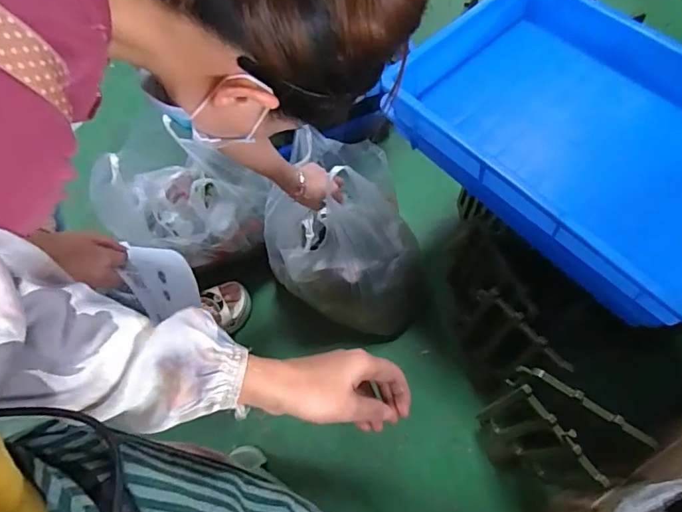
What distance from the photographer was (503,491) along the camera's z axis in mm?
962

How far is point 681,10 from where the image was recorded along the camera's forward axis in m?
1.44

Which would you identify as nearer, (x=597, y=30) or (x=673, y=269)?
(x=673, y=269)

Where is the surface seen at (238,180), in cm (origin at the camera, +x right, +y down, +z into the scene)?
(-19.8, -14.6, 100.9)

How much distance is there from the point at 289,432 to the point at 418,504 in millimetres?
322

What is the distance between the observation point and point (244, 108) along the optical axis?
41.4 centimetres

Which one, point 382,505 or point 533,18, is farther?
point 382,505

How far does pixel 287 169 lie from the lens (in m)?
0.82

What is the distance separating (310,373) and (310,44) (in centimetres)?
25.6

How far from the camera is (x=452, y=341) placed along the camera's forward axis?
1.05 metres

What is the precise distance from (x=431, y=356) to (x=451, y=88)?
0.55 m

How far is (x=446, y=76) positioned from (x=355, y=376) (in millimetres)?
612

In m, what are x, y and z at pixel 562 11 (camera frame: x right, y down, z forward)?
(0.378, -0.414, 0.833)

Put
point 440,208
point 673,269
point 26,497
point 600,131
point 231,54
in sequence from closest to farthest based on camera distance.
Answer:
point 26,497 → point 231,54 → point 673,269 → point 600,131 → point 440,208

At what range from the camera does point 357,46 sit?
37.8 cm

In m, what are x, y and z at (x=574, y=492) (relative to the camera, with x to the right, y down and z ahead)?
(0.440, 0.446, 0.854)

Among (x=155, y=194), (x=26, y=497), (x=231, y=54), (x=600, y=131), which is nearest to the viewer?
(x=26, y=497)

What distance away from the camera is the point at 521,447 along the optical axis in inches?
35.33

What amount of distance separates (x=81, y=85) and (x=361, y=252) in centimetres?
62.8

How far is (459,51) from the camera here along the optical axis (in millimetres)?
827

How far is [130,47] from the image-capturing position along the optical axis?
15.67 inches

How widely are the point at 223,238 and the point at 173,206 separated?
10.6 centimetres

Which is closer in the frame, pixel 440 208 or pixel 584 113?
pixel 584 113
